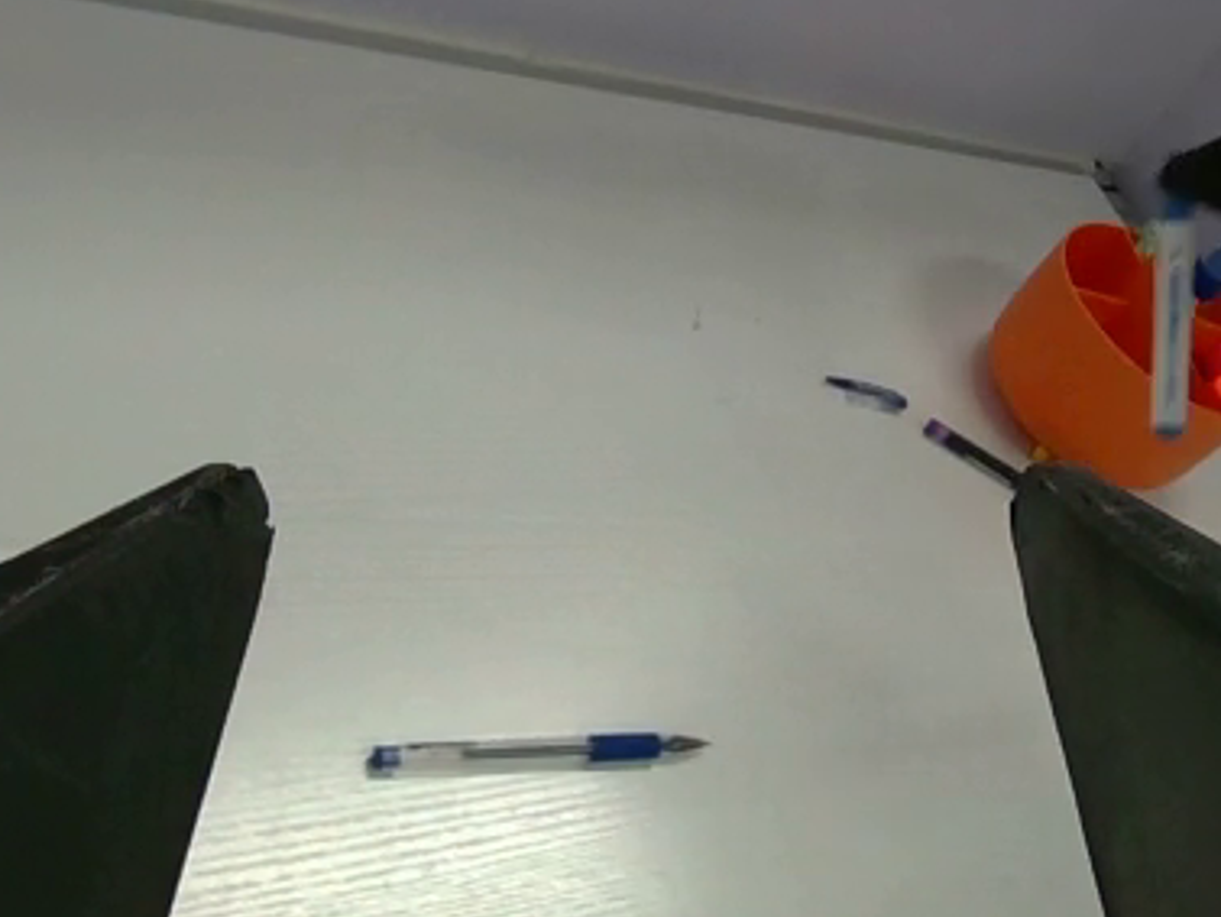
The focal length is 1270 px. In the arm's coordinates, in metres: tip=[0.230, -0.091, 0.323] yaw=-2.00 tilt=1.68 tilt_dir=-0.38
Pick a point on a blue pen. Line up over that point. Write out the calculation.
Blue pen: pixel (616, 750)
Spot straight below the gripper: below the image
Error right in the image: about 0.126 m
Error up in the image: about 0.148 m
Image right, in the arm's axes = (cos(yaw), sin(yaw)) = (cos(-2.00), sin(-2.00)) = (-0.416, -0.909)
Image up, in the arm's axes = (-sin(yaw), cos(yaw)) = (0.909, -0.416)
Move = error right * image right + error up * image up = 0.126 * (-0.416, -0.909) + 0.148 * (0.909, -0.416) = (0.082, -0.176) m
New position = tip + move = (0.230, -0.091) + (0.082, -0.176) = (0.312, -0.267) m
Distance to move = sqrt(0.082^2 + (-0.176)^2) = 0.194 m
Lined up before moving (within 0.02 m)? 0.194 >= 0.02, so no
